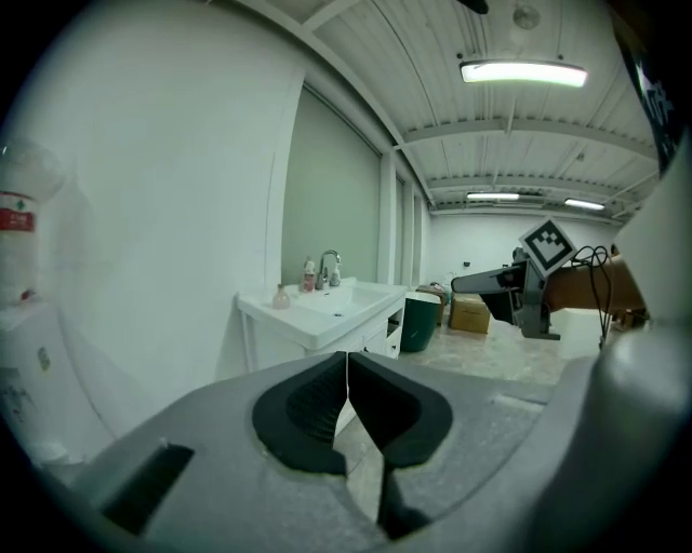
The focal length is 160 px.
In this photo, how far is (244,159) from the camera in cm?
62.4

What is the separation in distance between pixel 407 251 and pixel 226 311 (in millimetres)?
2999

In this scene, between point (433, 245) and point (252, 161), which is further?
point (433, 245)

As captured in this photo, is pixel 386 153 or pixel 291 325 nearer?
pixel 291 325

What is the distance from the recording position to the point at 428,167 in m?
2.783

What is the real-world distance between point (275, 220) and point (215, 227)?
307mm

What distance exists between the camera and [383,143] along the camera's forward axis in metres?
1.864

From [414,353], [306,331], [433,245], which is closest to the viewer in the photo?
[306,331]

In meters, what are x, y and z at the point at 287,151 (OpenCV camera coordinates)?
(-0.351, -0.725, 0.796)

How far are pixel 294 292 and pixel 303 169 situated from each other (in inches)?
35.56

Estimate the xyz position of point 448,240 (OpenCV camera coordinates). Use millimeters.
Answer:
(3019, -1024, 4359)

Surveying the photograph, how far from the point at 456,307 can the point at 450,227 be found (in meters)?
3.149

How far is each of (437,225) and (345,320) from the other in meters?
5.120

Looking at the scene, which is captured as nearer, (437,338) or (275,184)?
(275,184)

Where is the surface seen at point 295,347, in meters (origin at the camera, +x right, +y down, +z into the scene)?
(-0.153, 0.219, 0.454)

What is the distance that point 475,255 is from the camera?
397.2 centimetres

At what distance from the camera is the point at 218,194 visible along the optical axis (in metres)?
0.571

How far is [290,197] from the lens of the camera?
3.344 ft

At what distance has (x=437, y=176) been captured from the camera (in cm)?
305.2

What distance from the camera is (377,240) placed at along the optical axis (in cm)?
220.3

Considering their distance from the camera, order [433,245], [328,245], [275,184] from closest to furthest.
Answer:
[275,184] → [328,245] → [433,245]

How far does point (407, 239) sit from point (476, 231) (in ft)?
9.128

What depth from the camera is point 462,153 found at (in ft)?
6.878
